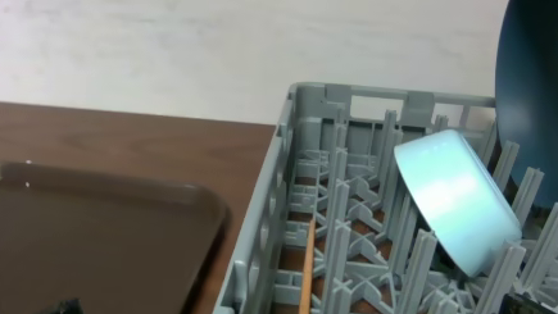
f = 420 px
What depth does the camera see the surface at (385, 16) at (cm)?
54.4 cm
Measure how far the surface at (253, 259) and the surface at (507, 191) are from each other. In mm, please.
291 mm
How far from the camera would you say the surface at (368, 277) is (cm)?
33.7 cm
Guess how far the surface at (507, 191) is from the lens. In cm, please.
40.1 cm
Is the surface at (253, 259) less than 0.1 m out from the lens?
nope
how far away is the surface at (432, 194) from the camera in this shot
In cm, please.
28.9 cm
